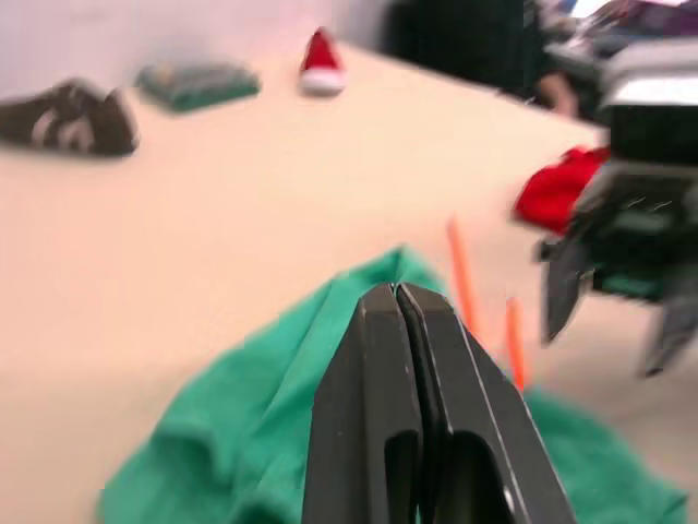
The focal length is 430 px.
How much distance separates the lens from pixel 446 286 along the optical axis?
1.181 feet

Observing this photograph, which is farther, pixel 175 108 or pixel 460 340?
pixel 175 108

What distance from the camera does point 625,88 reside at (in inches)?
7.31

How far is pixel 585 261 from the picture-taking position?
0.711ft

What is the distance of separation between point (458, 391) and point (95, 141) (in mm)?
517

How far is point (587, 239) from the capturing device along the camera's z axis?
0.699 ft

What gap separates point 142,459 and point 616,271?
255 mm

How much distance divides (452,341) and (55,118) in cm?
54.9

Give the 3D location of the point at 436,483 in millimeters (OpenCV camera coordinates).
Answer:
(13, 32, 61)

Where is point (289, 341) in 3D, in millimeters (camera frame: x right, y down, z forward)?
(-35, 49, 268)

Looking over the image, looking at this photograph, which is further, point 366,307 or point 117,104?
point 117,104

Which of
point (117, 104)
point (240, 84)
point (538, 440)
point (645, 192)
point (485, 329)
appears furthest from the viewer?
point (240, 84)

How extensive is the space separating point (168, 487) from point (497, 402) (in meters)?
0.201

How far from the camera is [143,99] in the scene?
2.033ft

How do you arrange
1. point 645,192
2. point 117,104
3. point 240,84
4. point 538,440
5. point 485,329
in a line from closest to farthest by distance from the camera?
1. point 538,440
2. point 645,192
3. point 485,329
4. point 117,104
5. point 240,84

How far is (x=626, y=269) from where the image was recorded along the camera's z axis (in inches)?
8.11

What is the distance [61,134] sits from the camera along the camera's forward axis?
1.524 ft

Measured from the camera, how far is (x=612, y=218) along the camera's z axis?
8.04 inches

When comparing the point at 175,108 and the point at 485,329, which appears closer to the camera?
the point at 485,329

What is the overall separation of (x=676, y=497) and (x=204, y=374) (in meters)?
0.273

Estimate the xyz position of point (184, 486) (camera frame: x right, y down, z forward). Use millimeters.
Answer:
(-77, 108, 206)

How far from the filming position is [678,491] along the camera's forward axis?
0.238 meters

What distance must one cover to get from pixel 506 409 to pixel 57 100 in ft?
1.881
